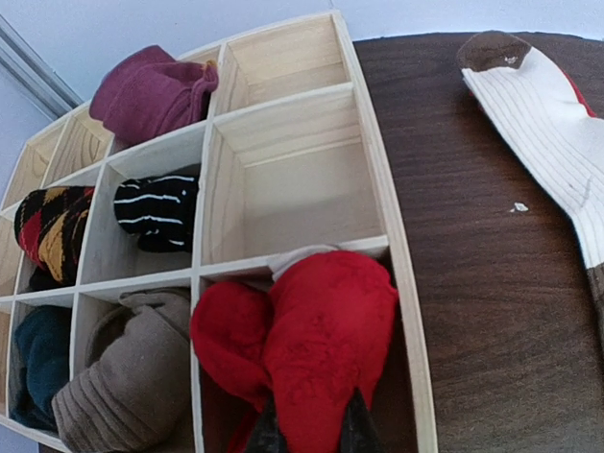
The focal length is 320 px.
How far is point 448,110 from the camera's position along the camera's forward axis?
0.193 m

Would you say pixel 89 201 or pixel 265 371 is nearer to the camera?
pixel 265 371

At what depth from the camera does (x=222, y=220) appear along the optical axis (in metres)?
0.163

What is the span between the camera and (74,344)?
5.22 inches

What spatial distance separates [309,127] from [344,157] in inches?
1.12

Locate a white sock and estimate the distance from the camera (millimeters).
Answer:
[543,122], 151 millimeters

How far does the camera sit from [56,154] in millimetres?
223

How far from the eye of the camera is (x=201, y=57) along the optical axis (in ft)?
0.708

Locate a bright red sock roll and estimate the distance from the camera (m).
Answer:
[331,332], 0.083 m

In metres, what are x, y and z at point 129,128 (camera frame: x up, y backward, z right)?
(0.067, -0.191, -0.117)

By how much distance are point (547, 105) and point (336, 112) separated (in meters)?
0.136

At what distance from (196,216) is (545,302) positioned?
0.595 ft

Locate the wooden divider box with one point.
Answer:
(379, 188)

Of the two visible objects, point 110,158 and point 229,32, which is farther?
point 229,32

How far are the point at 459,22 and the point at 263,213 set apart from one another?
247mm

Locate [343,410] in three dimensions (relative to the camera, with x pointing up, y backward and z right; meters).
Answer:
(-0.046, -0.072, 0.010)

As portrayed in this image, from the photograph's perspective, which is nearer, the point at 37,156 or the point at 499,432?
the point at 499,432

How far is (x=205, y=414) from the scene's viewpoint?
10.7 cm

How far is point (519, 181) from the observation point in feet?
0.527

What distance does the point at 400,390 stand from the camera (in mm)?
133
